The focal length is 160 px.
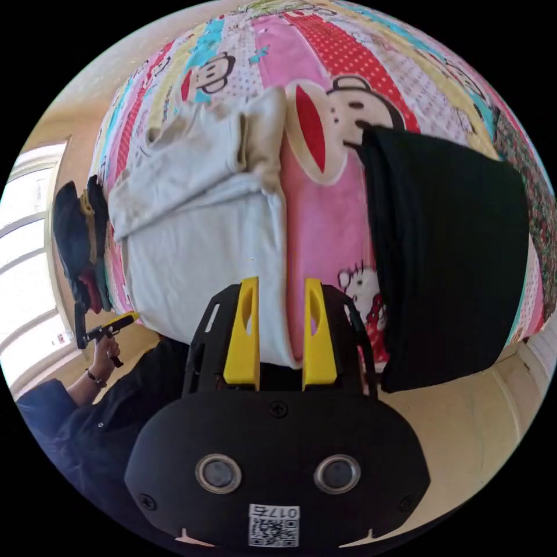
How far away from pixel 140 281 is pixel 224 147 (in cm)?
32.3

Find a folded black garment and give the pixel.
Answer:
[446,243]

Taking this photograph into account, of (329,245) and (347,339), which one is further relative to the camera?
(329,245)

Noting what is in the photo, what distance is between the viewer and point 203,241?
21.5 cm

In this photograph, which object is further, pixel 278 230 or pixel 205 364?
pixel 278 230

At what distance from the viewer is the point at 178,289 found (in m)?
0.255

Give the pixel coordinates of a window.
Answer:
(22, 232)

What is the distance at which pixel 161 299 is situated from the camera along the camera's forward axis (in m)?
0.278

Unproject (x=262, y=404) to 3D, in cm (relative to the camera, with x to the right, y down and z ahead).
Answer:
(-0.5, 4.0, 4.6)

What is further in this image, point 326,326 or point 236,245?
point 236,245

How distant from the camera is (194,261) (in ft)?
0.752

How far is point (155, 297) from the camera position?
0.283 meters

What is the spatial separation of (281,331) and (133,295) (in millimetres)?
386

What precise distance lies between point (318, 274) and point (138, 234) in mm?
353

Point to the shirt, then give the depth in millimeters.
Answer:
(198, 243), 219 millimeters

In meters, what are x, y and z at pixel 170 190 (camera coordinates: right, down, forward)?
(-0.164, -0.146, 0.197)

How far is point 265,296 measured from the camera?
0.641 ft

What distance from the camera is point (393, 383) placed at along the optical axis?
0.472ft

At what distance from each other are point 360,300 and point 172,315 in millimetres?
321

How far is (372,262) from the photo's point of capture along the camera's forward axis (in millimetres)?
160
